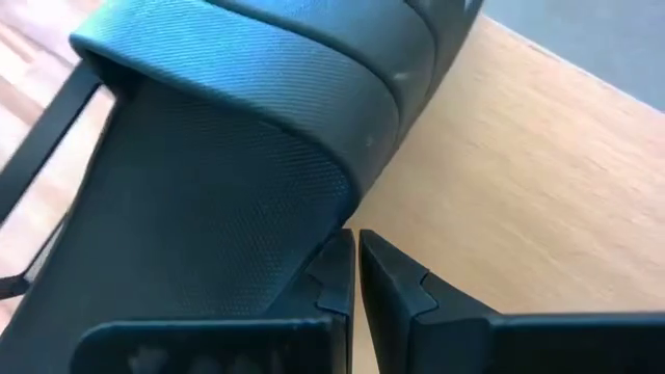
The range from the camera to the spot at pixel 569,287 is 25.1 cm.
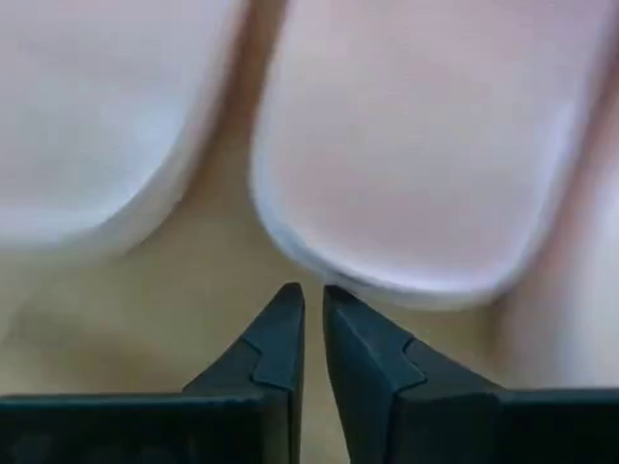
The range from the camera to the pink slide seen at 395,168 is 10.3 cm.
